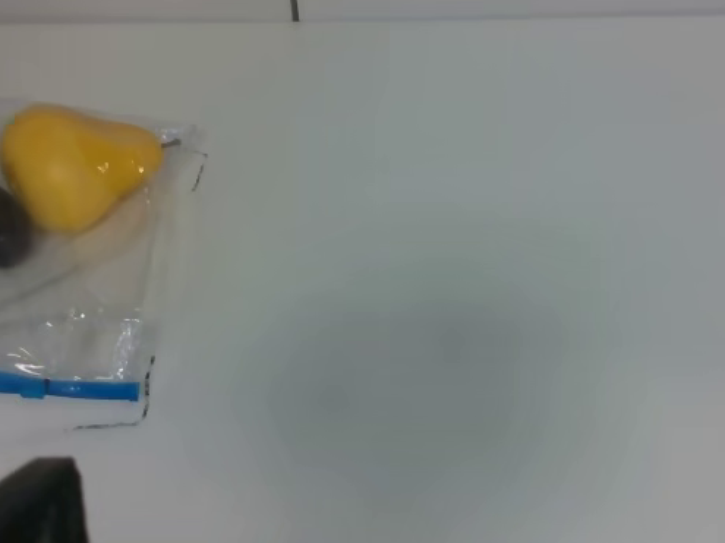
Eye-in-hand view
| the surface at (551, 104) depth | 0.589 meters. |
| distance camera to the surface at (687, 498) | 0.385 meters. |
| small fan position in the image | Not visible. |
